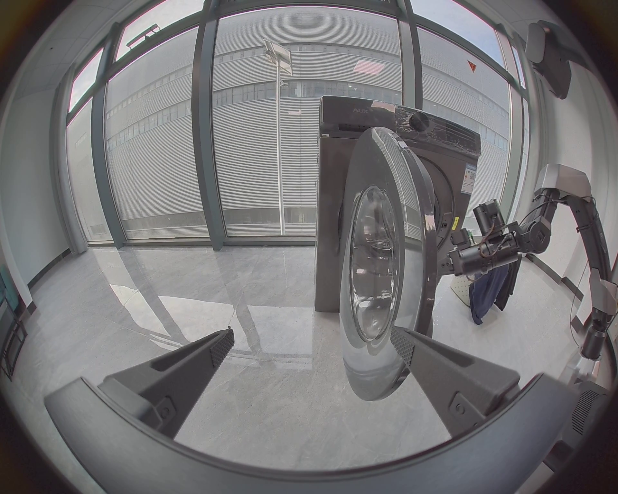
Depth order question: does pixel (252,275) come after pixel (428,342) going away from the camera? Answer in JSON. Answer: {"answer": true}
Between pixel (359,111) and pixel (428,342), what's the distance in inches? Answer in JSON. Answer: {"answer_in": 20.9}
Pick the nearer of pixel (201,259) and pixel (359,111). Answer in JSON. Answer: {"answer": "pixel (359,111)"}
